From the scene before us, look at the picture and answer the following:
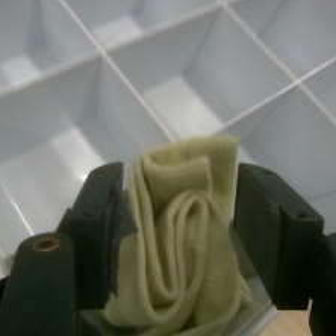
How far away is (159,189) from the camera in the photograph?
108 millimetres

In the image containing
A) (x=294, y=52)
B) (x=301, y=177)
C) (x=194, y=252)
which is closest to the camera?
(x=194, y=252)

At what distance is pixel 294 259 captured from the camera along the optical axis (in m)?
0.072

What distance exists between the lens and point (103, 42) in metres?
0.222

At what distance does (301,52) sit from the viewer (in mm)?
237

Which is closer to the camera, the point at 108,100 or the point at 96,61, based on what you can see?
the point at 96,61

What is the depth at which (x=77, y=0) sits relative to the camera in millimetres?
196

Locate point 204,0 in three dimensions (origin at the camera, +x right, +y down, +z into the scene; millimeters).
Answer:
(21, -97, 192)

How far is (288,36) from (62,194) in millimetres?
191

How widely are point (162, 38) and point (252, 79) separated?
5.8 cm

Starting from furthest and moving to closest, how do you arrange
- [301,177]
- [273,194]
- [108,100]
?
[301,177] → [108,100] → [273,194]

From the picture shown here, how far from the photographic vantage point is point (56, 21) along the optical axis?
17.3cm

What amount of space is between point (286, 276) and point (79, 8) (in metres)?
0.197

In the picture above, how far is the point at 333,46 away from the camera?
0.724 ft

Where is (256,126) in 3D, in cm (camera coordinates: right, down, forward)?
(5.3, -2.5, 20.2)

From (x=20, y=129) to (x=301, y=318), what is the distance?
0.581ft

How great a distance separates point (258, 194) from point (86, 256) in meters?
0.045

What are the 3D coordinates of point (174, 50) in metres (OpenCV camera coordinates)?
(0.004, -0.069, 0.193)

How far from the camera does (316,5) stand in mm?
218

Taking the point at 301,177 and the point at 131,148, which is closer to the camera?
the point at 131,148

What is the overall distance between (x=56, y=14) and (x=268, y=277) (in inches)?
6.33

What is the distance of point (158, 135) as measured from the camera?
0.153 meters
